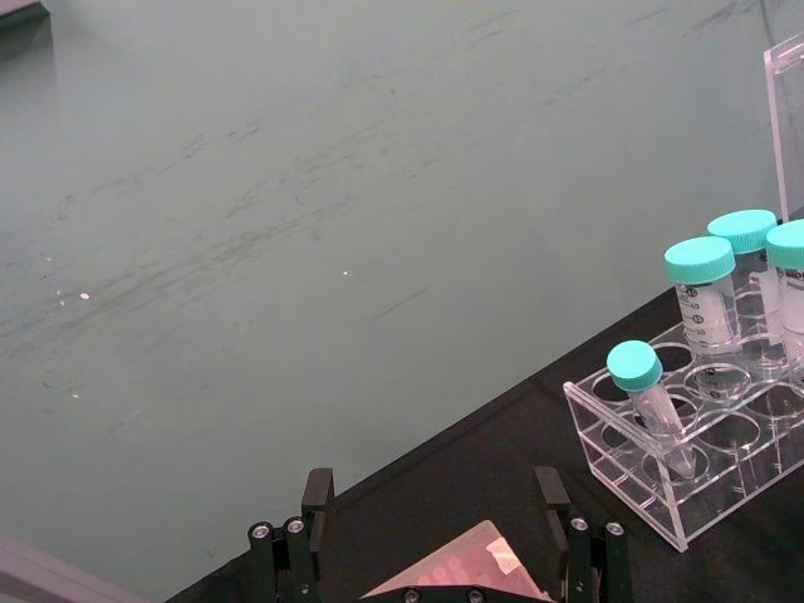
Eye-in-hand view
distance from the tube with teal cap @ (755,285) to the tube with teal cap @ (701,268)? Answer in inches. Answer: The distance is about 2.0 inches.
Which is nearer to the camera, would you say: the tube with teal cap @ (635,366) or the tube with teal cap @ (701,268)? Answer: Closer: the tube with teal cap @ (701,268)
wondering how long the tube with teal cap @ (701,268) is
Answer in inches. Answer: 2.8 inches, roughly.
